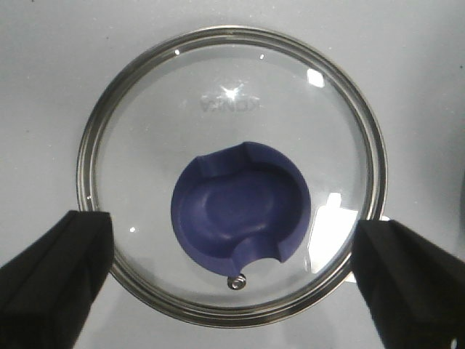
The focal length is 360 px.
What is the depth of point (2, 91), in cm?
20.1
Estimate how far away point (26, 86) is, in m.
0.201
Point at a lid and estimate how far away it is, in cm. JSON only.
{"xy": [229, 125], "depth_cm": 20.8}
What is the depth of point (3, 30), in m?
0.197
